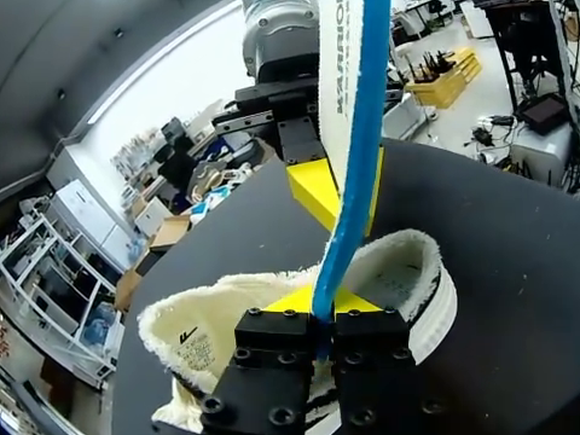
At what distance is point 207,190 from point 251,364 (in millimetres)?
1459

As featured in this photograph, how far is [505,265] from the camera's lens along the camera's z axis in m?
0.129

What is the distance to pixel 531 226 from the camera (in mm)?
128

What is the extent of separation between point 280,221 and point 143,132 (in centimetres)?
480.9

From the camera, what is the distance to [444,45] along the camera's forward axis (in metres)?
2.901

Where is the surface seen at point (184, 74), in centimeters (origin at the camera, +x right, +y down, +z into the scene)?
(-200.0, -249.0, 380.5)

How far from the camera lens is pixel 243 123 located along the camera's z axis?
164mm

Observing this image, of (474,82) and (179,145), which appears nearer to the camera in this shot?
(474,82)

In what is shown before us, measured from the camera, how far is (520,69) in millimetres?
908

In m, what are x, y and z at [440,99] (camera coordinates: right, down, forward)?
(1.185, -0.934, 1.623)

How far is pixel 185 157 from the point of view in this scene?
3.268 m

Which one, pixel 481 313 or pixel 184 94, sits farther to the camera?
pixel 184 94

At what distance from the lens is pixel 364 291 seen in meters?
0.187

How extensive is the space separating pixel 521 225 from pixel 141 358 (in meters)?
0.541

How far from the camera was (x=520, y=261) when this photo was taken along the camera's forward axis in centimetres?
12.2

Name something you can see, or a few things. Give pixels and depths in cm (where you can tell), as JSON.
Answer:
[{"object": "shoe", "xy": [207, 328], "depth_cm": 11.3}, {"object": "insole", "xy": [352, 69]}]

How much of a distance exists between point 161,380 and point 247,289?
28.8cm

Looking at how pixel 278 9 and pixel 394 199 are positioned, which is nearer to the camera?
pixel 278 9
